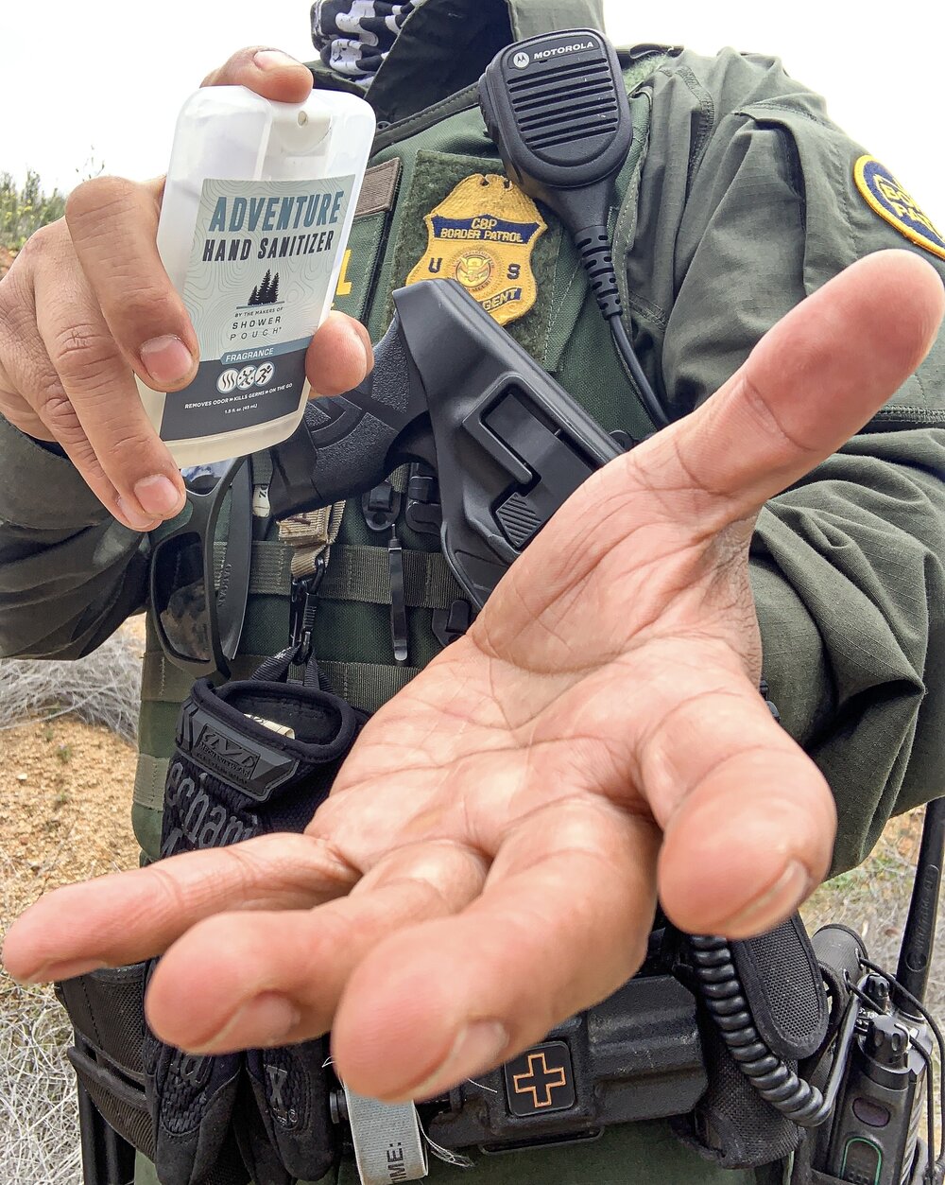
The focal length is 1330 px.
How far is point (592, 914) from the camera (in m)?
0.339
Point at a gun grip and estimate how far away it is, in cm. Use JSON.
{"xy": [350, 434], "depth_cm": 57.2}
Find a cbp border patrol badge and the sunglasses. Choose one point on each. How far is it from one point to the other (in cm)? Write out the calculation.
Cbp border patrol badge: pixel (485, 244), depth ≈ 63.6 cm
Sunglasses: pixel (205, 574), depth ≈ 62.4 cm
Difference in the image plane ≈ 20.6 cm
Depth difference = 63.6 − 62.4 = 1.2 cm
Straight-line distance = √(difference in the image plane² + depth difference²) = √(20.6² + 1.2²) = 20.6 cm
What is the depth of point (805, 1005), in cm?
47.0
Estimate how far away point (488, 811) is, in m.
0.382
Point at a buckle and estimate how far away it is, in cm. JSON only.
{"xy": [305, 609], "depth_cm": 61.3}
